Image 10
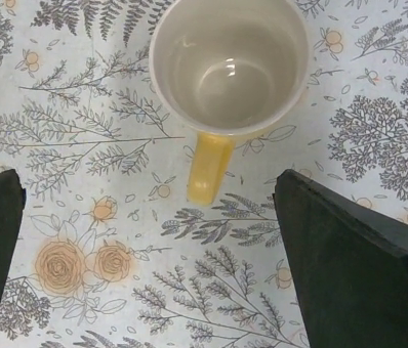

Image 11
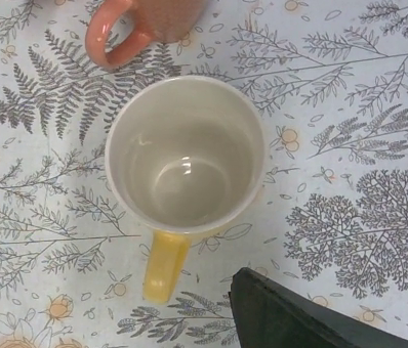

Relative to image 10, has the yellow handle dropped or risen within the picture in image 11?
dropped
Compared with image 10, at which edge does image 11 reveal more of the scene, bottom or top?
top
